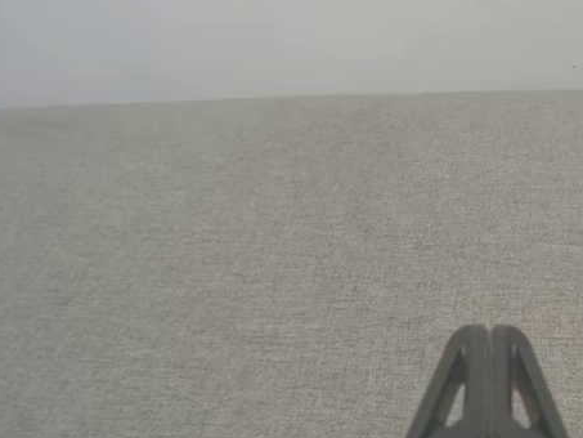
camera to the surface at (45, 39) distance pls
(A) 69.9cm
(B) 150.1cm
(A) 69.9cm
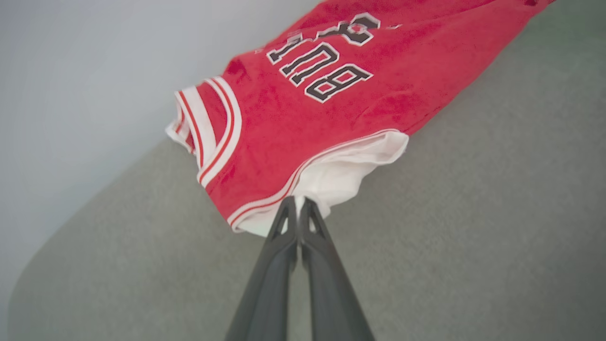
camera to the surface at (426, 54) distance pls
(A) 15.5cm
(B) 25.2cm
(B) 25.2cm
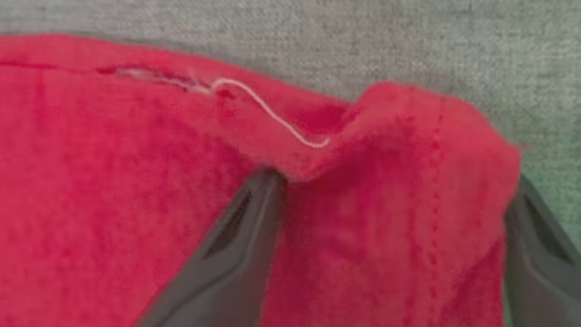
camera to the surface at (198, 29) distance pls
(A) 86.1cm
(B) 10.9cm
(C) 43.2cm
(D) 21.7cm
(B) 10.9cm
